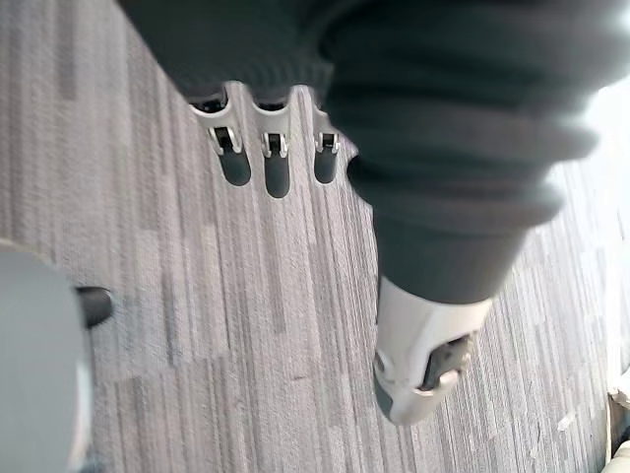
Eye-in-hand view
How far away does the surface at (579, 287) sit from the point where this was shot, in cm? 141.3cm
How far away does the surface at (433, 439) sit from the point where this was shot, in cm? 83.2cm
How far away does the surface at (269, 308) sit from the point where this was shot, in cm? 61.8cm
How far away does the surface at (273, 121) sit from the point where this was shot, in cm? 14.4cm
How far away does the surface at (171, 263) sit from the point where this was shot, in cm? 53.7cm
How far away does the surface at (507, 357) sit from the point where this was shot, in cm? 105.0cm
